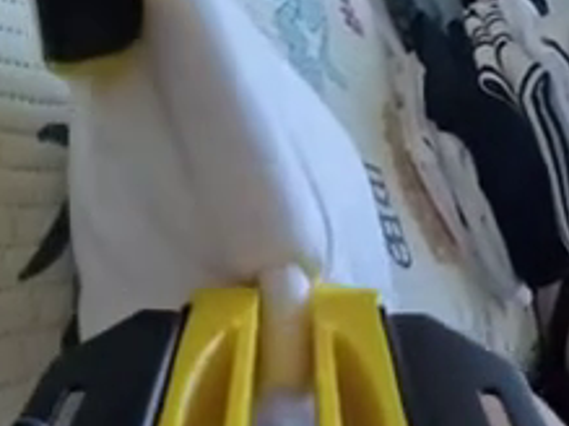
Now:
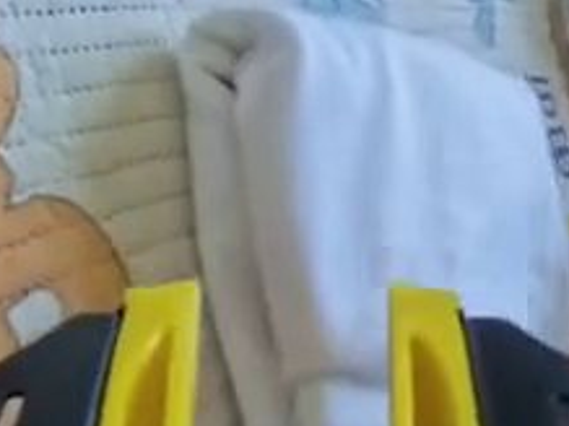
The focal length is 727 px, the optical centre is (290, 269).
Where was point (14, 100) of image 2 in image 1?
out of view
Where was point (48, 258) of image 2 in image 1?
out of view
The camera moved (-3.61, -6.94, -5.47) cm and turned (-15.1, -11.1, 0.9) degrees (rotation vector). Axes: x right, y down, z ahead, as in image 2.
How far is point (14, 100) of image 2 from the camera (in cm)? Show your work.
Match in image 1: out of view, so can't triangulate
Estimated depth ≈ 20.6 cm
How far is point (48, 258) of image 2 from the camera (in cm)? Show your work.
Match in image 1: out of view, so can't triangulate
Estimated depth ≈ 20.6 cm
